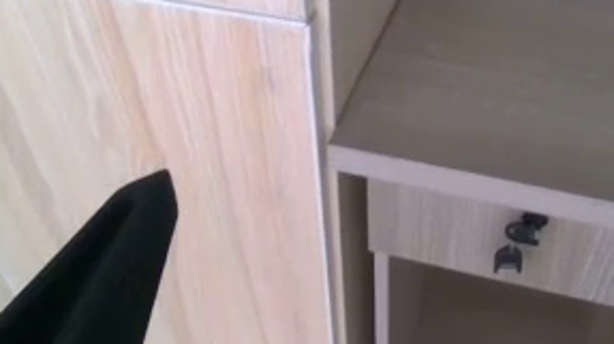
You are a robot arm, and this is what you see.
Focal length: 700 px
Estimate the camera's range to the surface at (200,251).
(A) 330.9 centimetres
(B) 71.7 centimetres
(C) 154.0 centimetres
(B)
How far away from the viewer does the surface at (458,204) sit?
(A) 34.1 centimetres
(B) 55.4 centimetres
(B)
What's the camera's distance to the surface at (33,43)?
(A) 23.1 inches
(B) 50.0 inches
(A)
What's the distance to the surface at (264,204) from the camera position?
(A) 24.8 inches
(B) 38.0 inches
(A)
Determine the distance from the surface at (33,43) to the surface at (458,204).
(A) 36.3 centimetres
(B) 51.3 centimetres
(A)
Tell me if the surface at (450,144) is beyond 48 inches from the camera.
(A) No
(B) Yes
(A)
